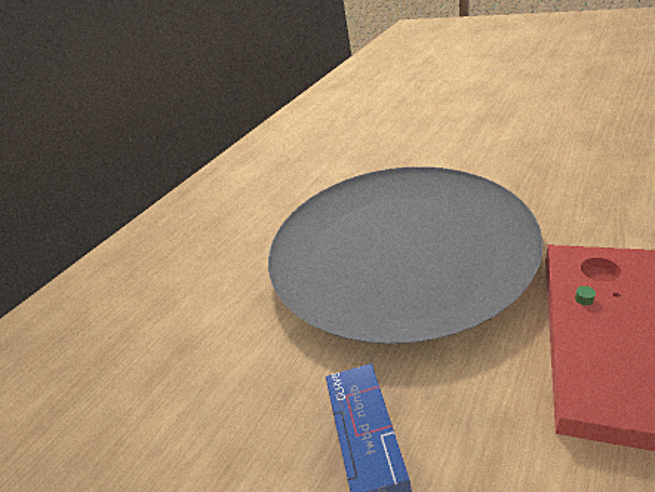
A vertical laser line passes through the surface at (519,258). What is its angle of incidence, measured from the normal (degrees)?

22°

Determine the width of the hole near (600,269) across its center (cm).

2.8 cm

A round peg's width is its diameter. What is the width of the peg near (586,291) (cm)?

1.2 cm

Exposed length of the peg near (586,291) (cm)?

0.8 cm

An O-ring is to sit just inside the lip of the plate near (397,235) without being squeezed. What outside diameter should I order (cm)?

24.6 cm

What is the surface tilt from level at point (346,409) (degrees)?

0°

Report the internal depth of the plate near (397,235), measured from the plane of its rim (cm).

1.8 cm

